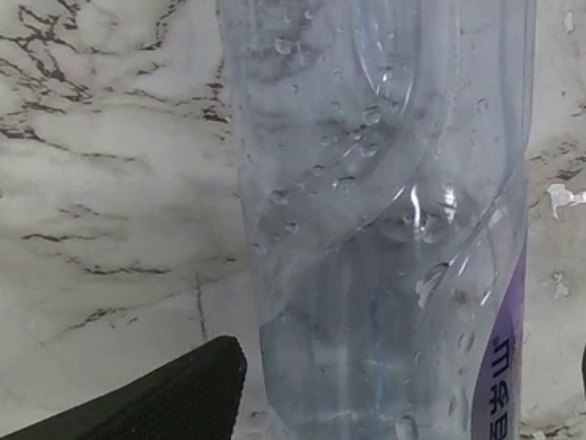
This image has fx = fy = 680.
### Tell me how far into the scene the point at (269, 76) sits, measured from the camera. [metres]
Roughly 0.155 m

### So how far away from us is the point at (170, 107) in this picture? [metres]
Roughly 0.155 m

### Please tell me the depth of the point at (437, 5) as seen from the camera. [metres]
Roughly 0.152 m

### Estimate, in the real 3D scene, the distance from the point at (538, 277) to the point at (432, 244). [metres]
Roughly 0.038 m

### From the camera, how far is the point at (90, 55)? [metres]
Roughly 0.151 m

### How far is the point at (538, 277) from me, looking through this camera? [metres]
Roughly 0.178 m

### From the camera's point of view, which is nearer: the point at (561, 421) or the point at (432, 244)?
The point at (432, 244)

